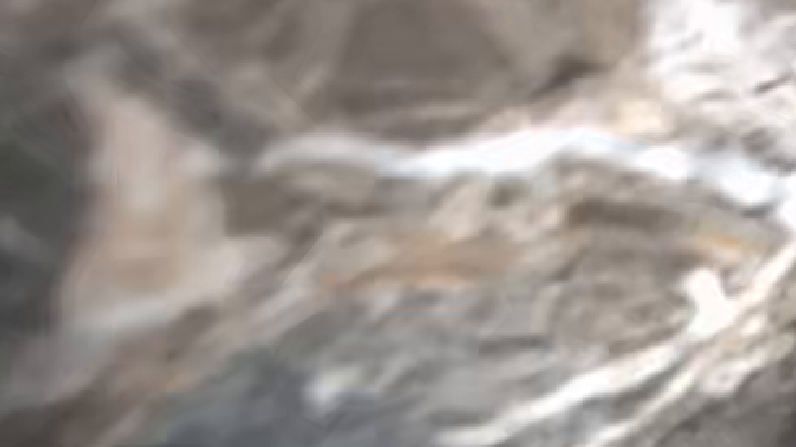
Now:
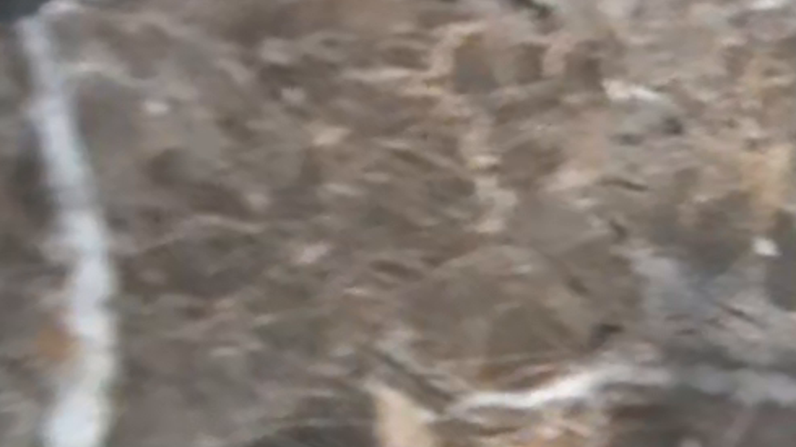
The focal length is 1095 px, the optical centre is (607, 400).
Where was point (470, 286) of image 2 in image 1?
out of view
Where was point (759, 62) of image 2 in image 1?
out of view
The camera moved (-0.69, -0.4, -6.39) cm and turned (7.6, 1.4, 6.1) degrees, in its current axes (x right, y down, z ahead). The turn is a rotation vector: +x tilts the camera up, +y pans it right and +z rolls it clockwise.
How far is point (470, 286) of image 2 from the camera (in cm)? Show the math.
In image 1: out of view, so can't triangulate
Estimated depth ≈ 14.3 cm
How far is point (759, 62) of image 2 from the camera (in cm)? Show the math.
In image 1: out of view, so can't triangulate
Estimated depth ≈ 18.6 cm
